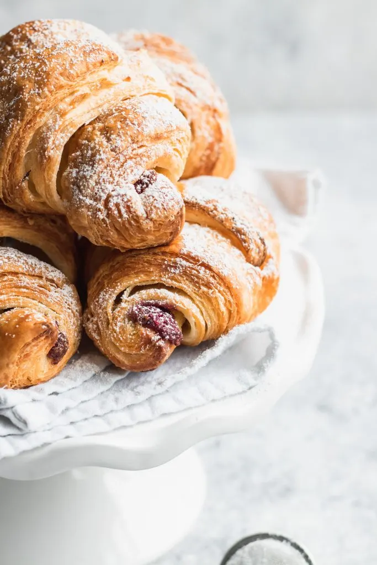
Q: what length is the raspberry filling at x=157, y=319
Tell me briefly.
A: Somewhere around 27 mm.
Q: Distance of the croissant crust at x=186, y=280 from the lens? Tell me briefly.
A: Estimated at 507 mm.
